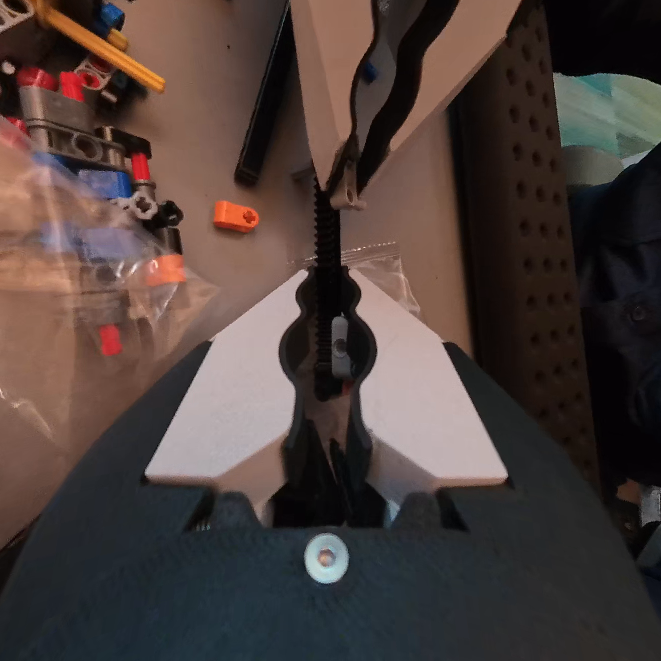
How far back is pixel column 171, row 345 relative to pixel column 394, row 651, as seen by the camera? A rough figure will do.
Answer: 3 inches.
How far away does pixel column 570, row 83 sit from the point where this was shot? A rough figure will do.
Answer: 66 inches.
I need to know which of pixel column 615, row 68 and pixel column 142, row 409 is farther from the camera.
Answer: Pixel column 615, row 68.
